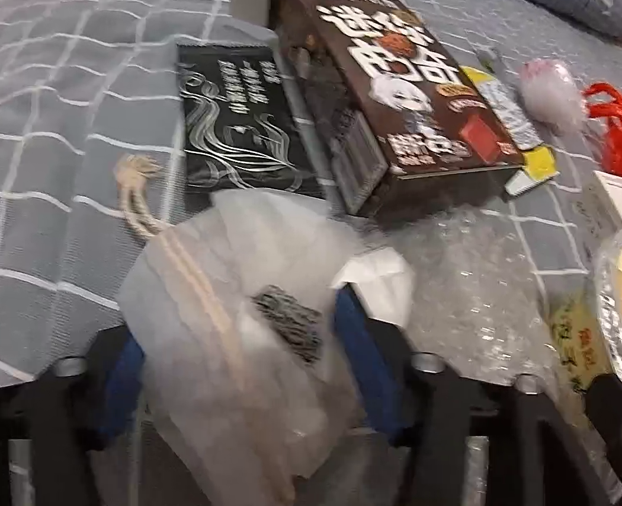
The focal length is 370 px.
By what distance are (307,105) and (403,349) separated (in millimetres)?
144

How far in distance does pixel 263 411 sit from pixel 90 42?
245mm

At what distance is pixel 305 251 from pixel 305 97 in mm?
110

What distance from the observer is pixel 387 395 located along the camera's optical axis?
0.077 m

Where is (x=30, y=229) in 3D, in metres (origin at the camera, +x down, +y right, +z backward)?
(-0.007, -0.114, -0.117)

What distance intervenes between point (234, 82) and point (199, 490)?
186 millimetres

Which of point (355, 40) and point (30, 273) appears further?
point (355, 40)

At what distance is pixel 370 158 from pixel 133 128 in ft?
0.363

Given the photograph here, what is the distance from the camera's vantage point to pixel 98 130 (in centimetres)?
14.6

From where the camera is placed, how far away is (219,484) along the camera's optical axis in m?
0.086

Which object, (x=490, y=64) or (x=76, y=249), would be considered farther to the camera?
(x=490, y=64)

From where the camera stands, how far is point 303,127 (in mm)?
182

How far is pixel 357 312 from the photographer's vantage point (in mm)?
101

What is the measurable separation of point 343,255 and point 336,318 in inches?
0.83

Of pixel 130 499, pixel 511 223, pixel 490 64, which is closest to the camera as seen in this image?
pixel 130 499

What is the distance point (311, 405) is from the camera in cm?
9.9

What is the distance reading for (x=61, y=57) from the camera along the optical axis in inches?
6.70

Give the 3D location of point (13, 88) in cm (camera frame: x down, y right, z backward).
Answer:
(-9.7, -17.7, -14.9)

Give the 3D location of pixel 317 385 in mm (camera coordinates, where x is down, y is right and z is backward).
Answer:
(38, 3, -100)

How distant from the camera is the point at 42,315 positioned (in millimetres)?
103

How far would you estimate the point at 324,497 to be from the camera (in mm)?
106

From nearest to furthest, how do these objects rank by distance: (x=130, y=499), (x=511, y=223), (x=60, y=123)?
(x=130, y=499), (x=60, y=123), (x=511, y=223)

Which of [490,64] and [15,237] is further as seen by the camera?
[490,64]
